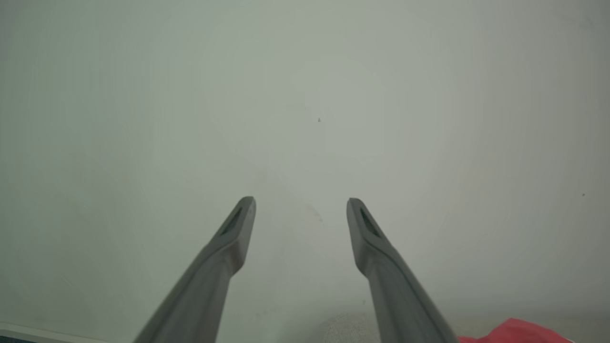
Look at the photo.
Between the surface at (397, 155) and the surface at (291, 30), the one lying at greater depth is the surface at (397, 155).
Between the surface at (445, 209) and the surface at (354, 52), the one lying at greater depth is the surface at (445, 209).
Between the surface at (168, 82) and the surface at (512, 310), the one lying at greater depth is the surface at (512, 310).
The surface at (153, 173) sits 38.5 cm from the camera.
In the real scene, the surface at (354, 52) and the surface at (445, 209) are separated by 31.6 cm, point to point.
